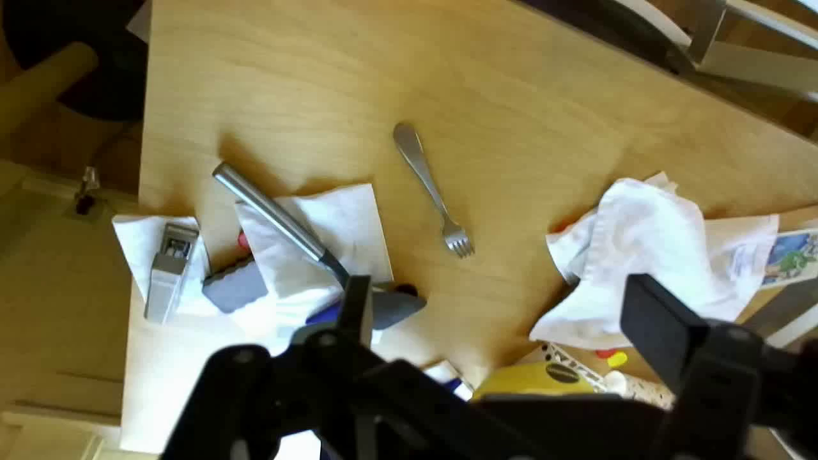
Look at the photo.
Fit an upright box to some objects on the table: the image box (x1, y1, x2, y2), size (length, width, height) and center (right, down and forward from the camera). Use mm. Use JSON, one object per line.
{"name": "silver fork", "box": [393, 122, 474, 258], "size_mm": [198, 28, 17], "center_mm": [32, -39, 557]}

